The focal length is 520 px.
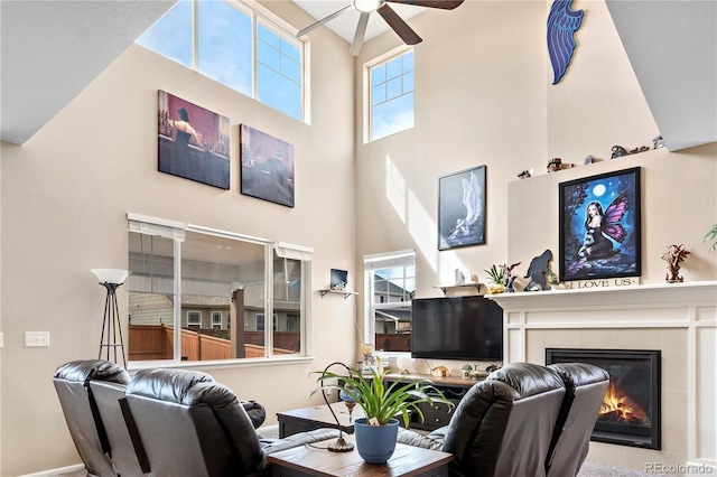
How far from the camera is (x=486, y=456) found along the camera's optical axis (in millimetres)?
2523

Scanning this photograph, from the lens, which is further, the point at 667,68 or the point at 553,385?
the point at 667,68

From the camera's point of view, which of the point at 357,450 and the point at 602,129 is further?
the point at 602,129

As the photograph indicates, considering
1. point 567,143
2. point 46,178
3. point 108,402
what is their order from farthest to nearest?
point 567,143, point 46,178, point 108,402

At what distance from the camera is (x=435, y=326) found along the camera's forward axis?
21.7 feet

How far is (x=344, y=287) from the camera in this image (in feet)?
24.7

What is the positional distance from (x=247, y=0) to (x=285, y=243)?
3.13 m

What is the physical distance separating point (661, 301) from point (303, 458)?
3589mm

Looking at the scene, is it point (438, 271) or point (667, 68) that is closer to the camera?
point (667, 68)

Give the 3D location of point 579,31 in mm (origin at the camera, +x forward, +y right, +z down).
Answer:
(5535, 2346, -2191)

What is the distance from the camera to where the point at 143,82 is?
5.43m

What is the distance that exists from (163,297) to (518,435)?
13.4 ft

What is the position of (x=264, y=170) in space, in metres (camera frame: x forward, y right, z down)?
(6.57, -1.18, -0.85)

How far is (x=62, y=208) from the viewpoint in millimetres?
4703

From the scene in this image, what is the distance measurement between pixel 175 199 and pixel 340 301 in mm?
2891

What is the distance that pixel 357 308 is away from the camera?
7773 millimetres

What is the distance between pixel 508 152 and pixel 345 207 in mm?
2547

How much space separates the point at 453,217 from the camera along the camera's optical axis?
6770 mm

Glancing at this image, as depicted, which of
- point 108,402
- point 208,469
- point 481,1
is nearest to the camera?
point 208,469

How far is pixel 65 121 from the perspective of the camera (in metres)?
4.79

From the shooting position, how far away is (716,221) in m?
4.42

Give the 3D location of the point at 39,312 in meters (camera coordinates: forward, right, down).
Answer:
(4.49, -2.74, 0.64)

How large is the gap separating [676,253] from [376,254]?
394 centimetres
